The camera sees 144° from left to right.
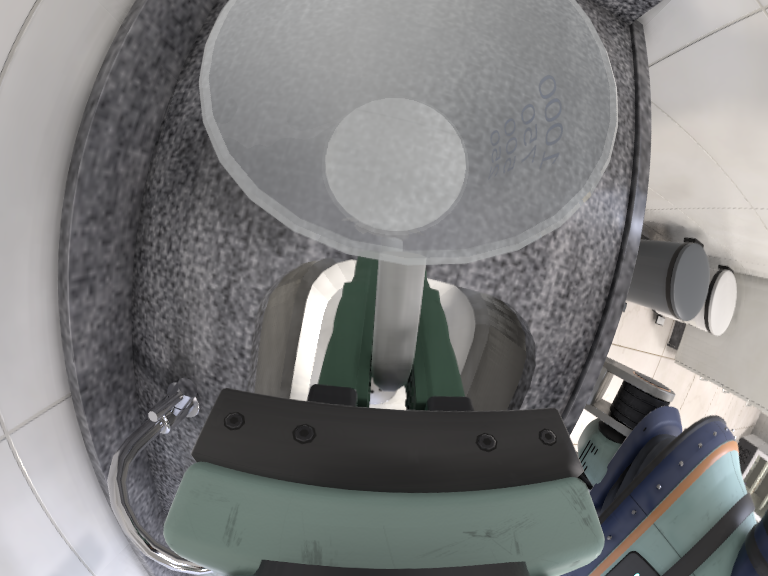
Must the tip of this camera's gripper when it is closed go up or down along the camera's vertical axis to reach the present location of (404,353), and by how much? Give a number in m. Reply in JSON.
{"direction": "down", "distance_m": 0.029}

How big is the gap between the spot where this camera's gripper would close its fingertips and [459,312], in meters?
0.274

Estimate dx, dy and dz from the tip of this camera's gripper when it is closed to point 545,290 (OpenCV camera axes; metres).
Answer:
(0.142, 0.014, 0.080)

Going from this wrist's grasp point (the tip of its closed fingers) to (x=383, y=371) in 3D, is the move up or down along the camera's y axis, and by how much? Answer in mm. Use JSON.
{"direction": "down", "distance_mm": 35}

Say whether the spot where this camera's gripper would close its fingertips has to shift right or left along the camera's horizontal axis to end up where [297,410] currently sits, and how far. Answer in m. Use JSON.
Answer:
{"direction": "left", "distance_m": 0.021}

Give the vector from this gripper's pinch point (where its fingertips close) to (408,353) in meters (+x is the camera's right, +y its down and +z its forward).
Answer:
(0.003, 0.030, -0.087)

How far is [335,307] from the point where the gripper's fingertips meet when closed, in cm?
26.3

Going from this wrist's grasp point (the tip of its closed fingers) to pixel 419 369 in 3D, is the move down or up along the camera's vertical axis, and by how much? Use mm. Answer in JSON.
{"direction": "down", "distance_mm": 36}

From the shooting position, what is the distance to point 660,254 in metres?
0.814

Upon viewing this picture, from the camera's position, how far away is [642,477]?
232 mm

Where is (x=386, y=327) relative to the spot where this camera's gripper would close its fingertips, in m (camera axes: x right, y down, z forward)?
(-0.003, 0.022, -0.090)

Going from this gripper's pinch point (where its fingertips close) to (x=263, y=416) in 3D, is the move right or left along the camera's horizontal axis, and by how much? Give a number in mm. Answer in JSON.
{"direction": "left", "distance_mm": 28}

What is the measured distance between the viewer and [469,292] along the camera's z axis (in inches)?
15.75

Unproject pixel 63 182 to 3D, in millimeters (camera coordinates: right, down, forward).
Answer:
(-260, -86, 137)

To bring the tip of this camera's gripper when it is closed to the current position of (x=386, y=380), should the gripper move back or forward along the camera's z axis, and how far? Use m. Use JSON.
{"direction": "back", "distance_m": 0.084}

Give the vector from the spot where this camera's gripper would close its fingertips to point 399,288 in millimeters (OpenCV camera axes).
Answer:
(0, 12, -94)

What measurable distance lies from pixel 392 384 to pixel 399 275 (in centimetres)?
3.3

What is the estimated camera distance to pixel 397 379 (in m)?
0.083
